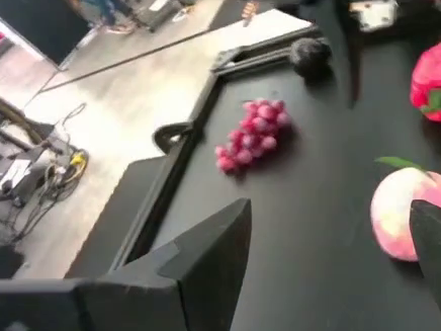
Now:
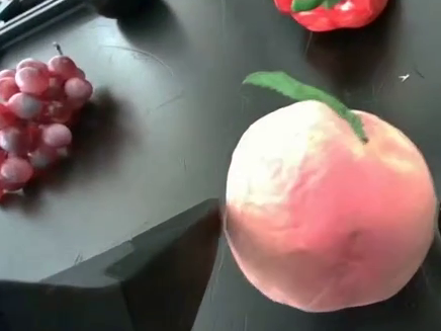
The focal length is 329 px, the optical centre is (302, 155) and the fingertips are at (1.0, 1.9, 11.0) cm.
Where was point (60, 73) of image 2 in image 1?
[277, 109]
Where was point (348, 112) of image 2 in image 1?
[426, 172]
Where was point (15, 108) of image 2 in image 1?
[257, 125]
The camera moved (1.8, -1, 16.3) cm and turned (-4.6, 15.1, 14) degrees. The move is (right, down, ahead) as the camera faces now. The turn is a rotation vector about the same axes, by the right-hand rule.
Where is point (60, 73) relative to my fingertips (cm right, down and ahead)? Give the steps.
In image 1: (277, 109)
Lens distortion: small
Corrected for the turn = (277, 109) rotated by (4.6, -15.1, -14) degrees = (171, 97)
Shift in x = 171 - 60 = 111 px
Pixels from centre = 171 - 302 = -131 px
Depth = (focal length * move right - pixels from centre * move ahead) / shift = (329 * 1.8 - (-131) * 16.3) / 111 = (592.2 - (-2135.3)) / 111 = 2727.5 / 111 = 24.6 cm
Right of the camera ~ -18.4 cm
Down from the camera ~ -6.3 cm
Offset = (right, down, depth) - fingertips = (-18.4, -6.3, 24.6) - (1.0, 1.9, 11.0) = (-19.4, -8.2, 13.6) cm
Between the fingers? no
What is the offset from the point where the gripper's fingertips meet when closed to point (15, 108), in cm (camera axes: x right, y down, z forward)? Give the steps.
In image 1: (257, 125)
Lens distortion: small
Corrected for the turn = (257, 125) rotated by (4.6, -15.1, -14) degrees = (153, 119)
Shift in x = 153 - 15 = 138 px
Pixels from centre = 153 - 302 = -149 px
Depth = (focal length * move right - pixels from centre * move ahead) / shift = (329 * 1.8 - (-149) * 16.3) / 138 = (592.2 - (-2428.7)) / 138 = 3020.9 / 138 = 21.9 cm
Right of the camera ~ -19.4 cm
Down from the camera ~ -3.2 cm
Offset = (right, down, depth) - fingertips = (-19.4, -3.2, 21.9) - (1.0, 1.9, 11.0) = (-20.4, -5.1, 10.9) cm
Between the fingers? no
